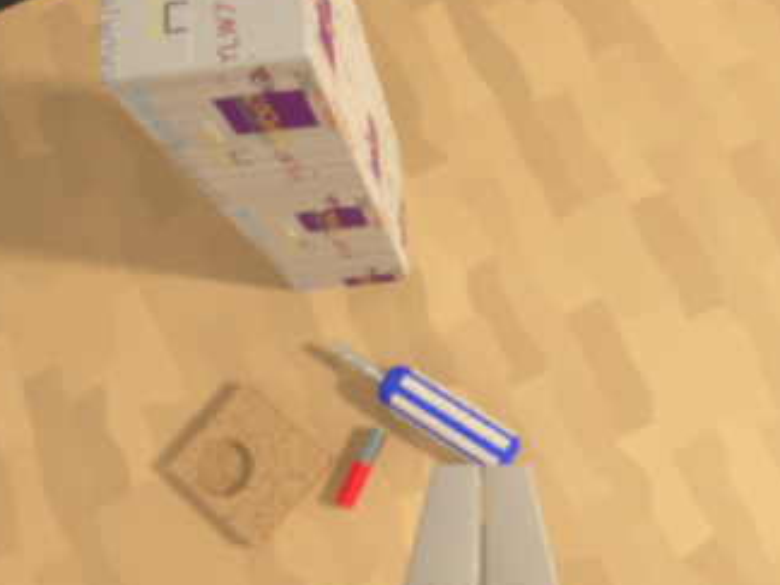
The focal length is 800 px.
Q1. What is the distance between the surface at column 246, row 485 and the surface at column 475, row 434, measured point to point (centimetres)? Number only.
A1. 13

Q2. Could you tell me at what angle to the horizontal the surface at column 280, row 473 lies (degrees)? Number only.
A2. 0

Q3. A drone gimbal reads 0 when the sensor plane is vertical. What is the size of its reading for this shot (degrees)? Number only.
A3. 72

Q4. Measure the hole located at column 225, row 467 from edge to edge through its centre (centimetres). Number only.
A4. 3

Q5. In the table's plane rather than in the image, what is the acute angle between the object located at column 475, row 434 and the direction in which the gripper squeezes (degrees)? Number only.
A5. 32

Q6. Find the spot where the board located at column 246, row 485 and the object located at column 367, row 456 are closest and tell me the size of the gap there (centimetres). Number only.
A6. 1

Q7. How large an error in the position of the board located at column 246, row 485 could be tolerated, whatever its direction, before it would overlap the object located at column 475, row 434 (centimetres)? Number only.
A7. 4

